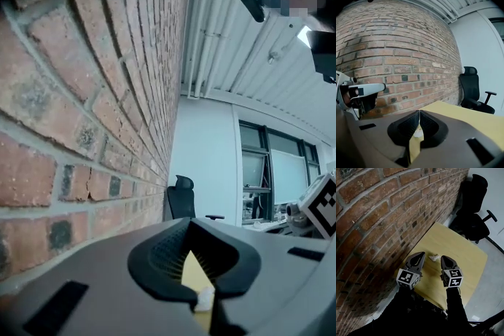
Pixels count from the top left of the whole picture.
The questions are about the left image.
**How far off is the spot at x=157, y=66 from whoever took this picture?
1. 17.3 cm
2. 32.6 cm**
2. 32.6 cm

**Depth of the spot at x=282, y=177 from the viewer?
1. 236.6 cm
2. 167.0 cm
3. 335.1 cm**
2. 167.0 cm

**Along the viewing direction, how far away is the spot at x=247, y=72?
1. 115.9 cm
2. 17.9 cm
3. 33.3 cm
4. 62.2 cm**
1. 115.9 cm

**distance from camera to the spot at x=272, y=155?
1. 178.8 cm
2. 369.4 cm**
1. 178.8 cm

**Give me the depth of the spot at x=155, y=221.
1. 32.9 cm
2. 68.7 cm
3. 7.5 cm
4. 15.7 cm**
2. 68.7 cm

